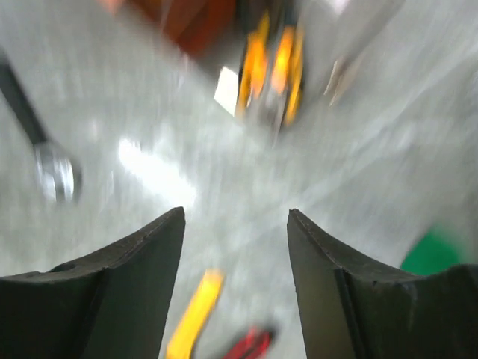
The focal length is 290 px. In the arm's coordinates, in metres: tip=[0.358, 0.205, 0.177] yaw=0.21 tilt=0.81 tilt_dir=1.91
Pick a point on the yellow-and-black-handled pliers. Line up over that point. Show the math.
Yellow-and-black-handled pliers: at (271, 70)
Going straight down, the gripper lands at: (263, 183)
Offset right in the image ≈ 0.010 m
Offset up in the image ≈ 0.112 m
Image right, in the arm's axes = (cos(yaw), sin(yaw)) = (cos(0.21), sin(0.21)) = (0.978, 0.208)
Image up, in the arm's axes = (-sin(yaw), cos(yaw)) = (-0.208, 0.978)
Move = offset right × image right + offset up × image up = 0.010 × (0.978, 0.208) + 0.112 × (-0.208, 0.978) = (-0.014, 0.112) m
New position = tip + move = (0.358, 0.205) + (-0.014, 0.112) = (0.344, 0.317) m
Length of the move = √((-0.014)² + 0.112²) = 0.113 m
Lined up to begin with (within 0.02 m)? 0.113 ≥ 0.02, so no
